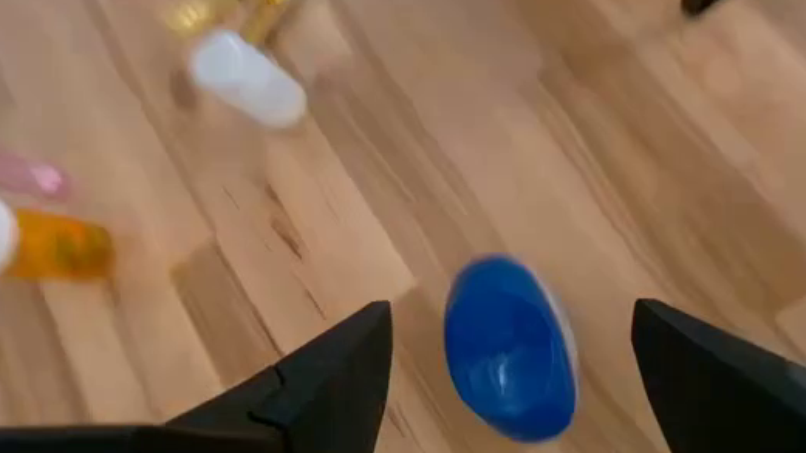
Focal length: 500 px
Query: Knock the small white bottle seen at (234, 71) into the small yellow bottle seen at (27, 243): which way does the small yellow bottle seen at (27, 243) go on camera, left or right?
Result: left
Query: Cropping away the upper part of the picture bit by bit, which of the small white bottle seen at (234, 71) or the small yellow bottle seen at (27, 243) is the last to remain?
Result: the small yellow bottle
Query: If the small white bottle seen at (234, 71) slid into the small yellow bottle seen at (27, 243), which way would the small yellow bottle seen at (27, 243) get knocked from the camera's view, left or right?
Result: left
